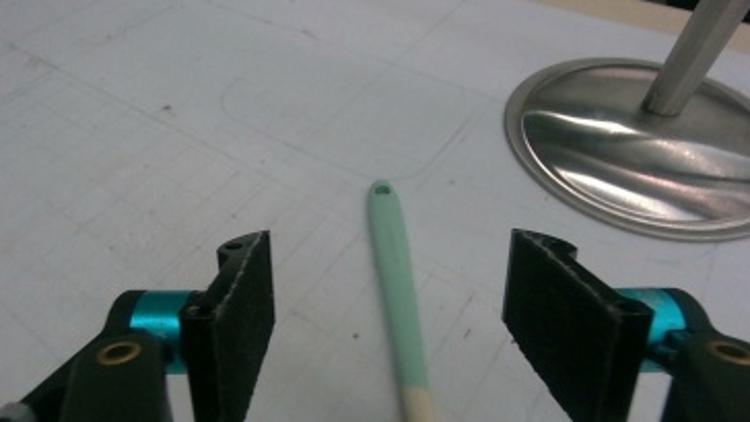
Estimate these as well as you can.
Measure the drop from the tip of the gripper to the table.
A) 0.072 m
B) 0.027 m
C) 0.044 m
A) 0.072 m
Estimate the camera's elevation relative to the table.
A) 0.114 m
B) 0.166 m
B) 0.166 m
